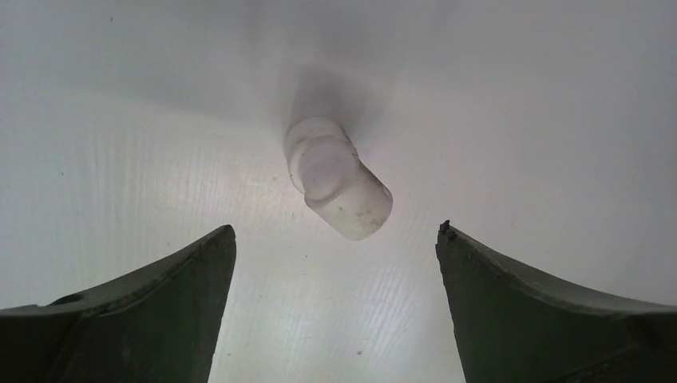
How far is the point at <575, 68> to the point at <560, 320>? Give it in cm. 20.7
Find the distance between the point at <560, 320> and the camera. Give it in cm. 6.7
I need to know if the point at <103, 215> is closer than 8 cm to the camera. no
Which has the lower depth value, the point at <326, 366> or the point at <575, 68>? point at <575, 68>
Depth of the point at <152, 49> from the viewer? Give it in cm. 15.9
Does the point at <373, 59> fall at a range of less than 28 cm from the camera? yes
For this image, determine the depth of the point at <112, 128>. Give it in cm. 17.2
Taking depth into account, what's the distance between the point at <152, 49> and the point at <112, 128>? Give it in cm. 4.6
